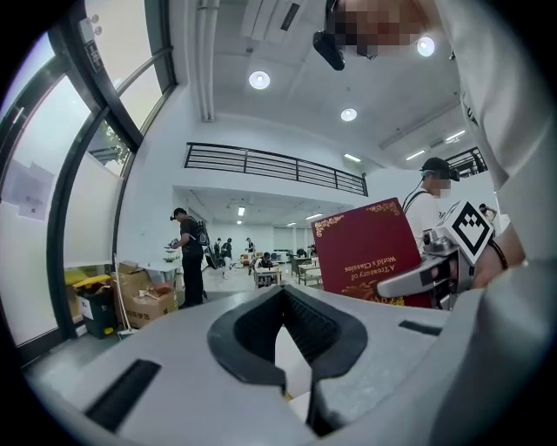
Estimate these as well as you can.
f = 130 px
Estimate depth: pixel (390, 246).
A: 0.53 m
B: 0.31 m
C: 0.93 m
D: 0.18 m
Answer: D: 0.18 m
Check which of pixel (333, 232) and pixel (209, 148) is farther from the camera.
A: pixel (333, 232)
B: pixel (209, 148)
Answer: B: pixel (209, 148)
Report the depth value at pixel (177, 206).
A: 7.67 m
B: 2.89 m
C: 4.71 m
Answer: B: 2.89 m
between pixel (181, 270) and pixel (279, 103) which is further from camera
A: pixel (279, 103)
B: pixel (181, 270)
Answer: A: pixel (279, 103)
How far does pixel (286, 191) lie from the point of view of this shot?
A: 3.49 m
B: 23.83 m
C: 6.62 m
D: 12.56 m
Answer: A: 3.49 m
